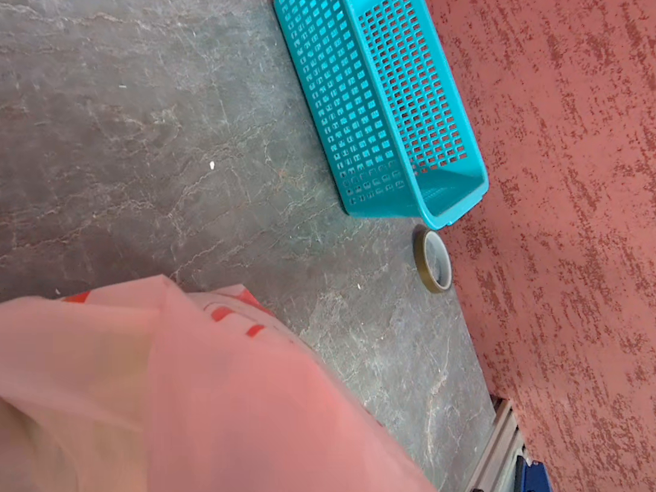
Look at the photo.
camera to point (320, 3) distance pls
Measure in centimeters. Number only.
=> 43.8
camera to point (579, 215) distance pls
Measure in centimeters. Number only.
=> 68.6
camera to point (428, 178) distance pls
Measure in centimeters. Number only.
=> 64.4
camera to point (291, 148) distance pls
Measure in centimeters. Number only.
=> 45.8
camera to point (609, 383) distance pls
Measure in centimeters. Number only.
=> 71.3
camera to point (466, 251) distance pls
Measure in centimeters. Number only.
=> 78.6
